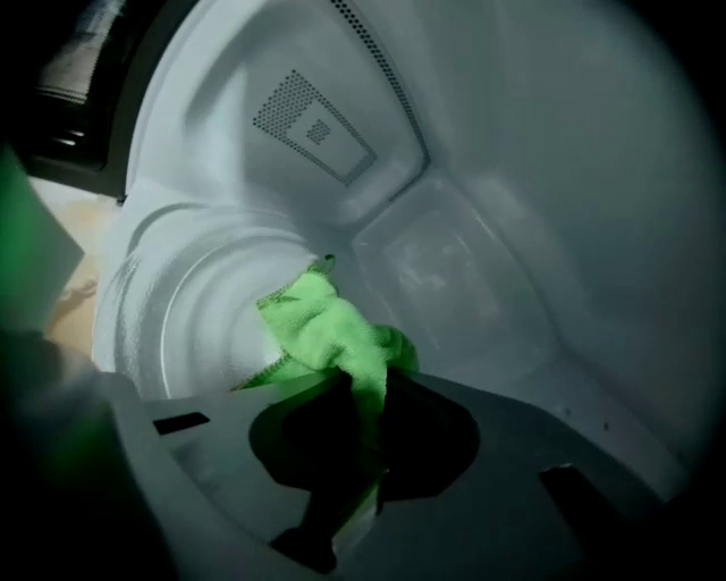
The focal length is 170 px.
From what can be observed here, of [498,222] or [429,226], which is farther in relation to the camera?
[429,226]

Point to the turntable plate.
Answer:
(186, 306)

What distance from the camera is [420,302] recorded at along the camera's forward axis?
0.219m

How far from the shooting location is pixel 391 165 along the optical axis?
0.594 ft

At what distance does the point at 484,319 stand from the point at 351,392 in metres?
0.187

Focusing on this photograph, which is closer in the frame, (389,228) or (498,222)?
(498,222)

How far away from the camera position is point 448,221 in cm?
19.6

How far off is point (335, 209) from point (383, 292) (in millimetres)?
126

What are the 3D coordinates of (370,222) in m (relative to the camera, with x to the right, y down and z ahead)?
(0.008, -0.088, 0.228)

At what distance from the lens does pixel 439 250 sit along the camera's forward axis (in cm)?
20.5

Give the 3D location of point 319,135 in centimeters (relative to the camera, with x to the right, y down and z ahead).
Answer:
(-4.1, -13.8, 12.4)

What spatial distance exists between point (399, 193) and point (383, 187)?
2.3cm

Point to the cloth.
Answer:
[322, 328]

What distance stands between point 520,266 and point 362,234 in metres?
0.206

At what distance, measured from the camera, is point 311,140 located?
125 mm

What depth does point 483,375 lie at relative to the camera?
0.184 m

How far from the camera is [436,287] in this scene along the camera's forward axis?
0.692ft

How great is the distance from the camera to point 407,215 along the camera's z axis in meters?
0.213
